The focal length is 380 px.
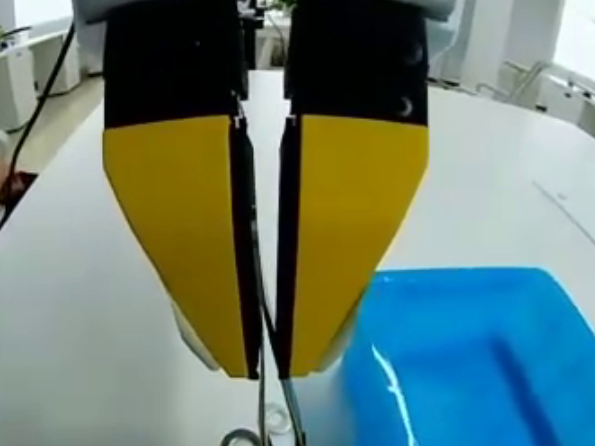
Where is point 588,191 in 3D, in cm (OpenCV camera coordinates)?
(42.8, -6.7, 44.3)

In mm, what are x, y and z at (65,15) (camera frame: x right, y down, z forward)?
(-2643, -2588, 3391)

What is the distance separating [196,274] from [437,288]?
13.3cm

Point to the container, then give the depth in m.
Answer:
(556,387), 0.148 m

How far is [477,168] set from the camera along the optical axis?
1.387 ft

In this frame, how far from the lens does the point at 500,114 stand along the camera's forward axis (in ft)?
2.338

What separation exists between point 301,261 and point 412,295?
11.6cm

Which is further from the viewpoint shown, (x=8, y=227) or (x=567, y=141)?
(x=567, y=141)

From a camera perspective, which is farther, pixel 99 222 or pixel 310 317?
pixel 99 222

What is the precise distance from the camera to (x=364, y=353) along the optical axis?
0.440ft

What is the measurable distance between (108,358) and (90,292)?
0.055 m

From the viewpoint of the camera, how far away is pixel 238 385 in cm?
16.5

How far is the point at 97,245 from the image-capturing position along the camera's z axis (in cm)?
24.3

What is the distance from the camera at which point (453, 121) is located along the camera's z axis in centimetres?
58.1

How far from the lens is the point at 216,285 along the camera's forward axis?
0.060 m

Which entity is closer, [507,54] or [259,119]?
[259,119]

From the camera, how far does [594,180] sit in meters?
0.490
